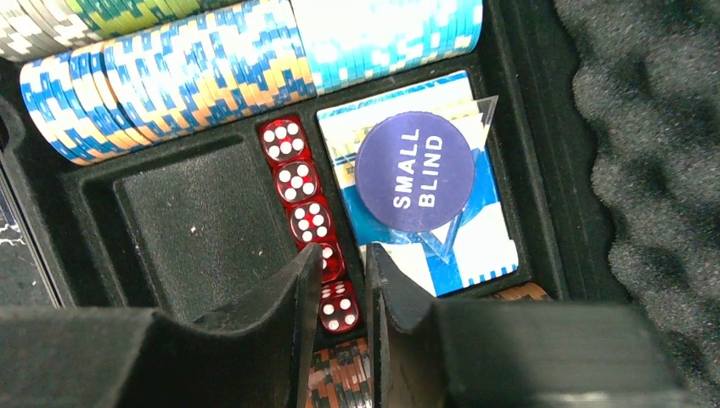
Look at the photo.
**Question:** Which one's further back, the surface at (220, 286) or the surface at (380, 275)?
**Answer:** the surface at (220, 286)

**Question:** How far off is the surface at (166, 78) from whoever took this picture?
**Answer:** 5.0 in

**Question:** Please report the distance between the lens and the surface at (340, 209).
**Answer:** 6.3 in

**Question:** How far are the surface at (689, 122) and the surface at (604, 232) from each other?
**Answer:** 2.1 in

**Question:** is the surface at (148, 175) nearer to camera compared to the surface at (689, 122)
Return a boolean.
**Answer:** false

